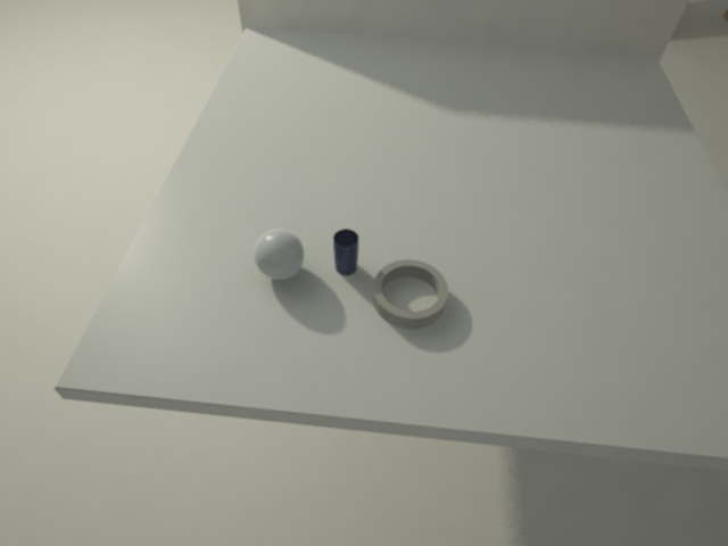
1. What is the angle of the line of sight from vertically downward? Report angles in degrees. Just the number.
40
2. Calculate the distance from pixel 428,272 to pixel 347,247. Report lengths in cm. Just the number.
11.4
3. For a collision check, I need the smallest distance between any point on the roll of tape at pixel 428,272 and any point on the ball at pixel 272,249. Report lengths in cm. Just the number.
9.7
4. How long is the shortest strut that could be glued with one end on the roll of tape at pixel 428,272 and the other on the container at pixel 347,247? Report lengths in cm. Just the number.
3.5
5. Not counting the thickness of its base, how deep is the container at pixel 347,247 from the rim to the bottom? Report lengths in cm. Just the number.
5.5
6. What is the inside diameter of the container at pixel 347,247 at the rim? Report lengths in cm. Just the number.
3.2
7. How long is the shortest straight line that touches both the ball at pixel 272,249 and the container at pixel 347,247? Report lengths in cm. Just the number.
3.9
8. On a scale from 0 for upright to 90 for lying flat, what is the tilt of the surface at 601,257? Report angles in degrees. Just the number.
90
